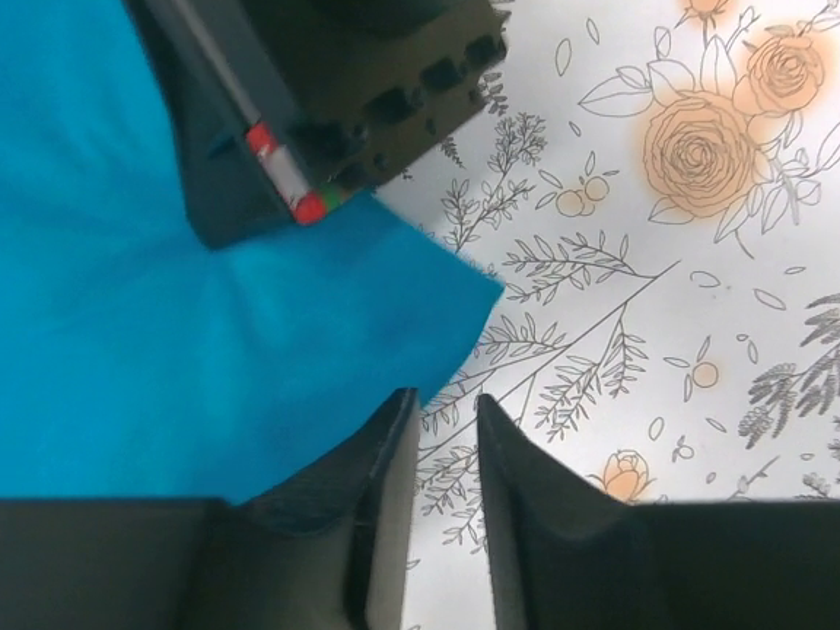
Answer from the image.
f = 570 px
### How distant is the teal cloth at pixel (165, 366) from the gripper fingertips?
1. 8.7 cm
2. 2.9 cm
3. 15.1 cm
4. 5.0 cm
1

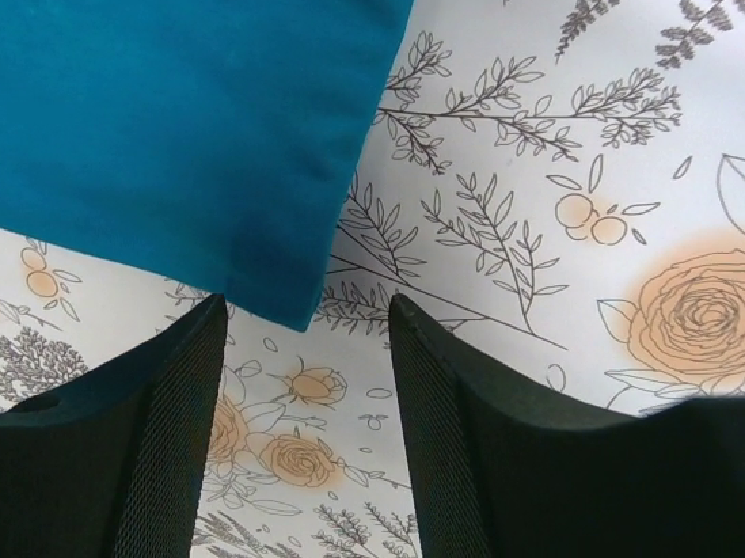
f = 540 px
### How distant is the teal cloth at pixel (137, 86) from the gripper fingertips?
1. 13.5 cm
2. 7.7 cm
2

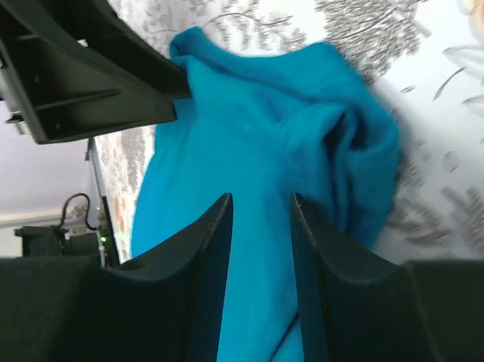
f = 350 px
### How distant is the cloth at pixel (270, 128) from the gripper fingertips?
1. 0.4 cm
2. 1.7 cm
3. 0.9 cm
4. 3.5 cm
4

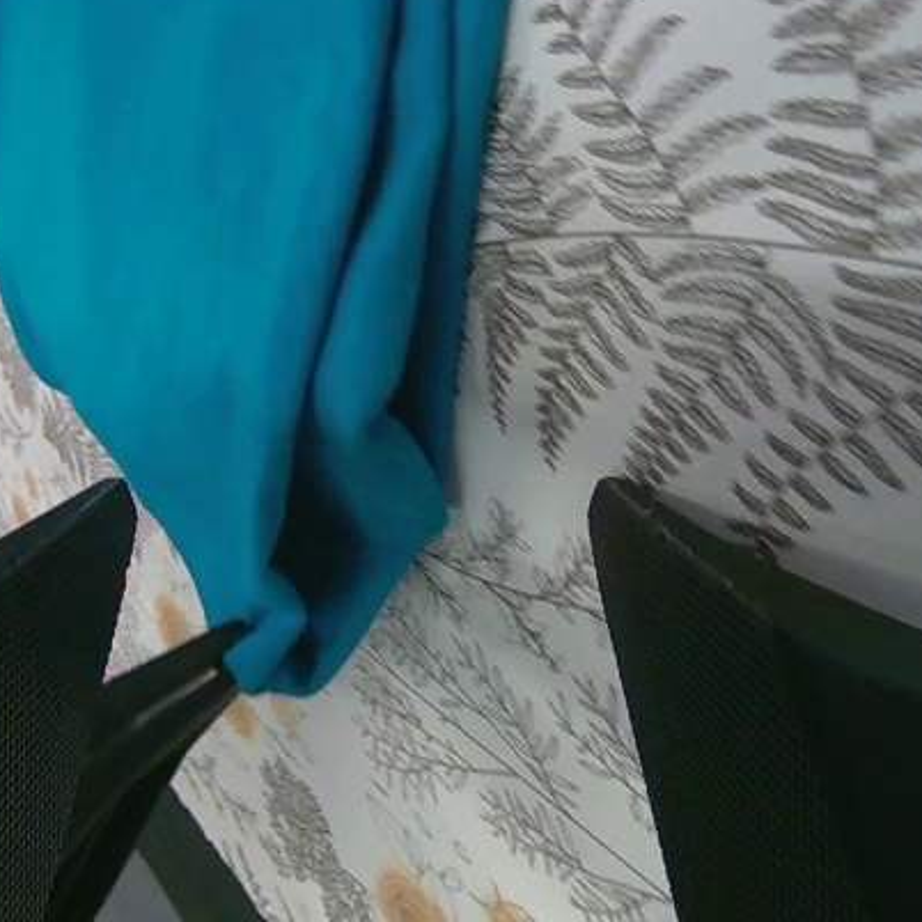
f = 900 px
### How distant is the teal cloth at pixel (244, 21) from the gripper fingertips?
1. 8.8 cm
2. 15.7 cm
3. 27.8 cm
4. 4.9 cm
1

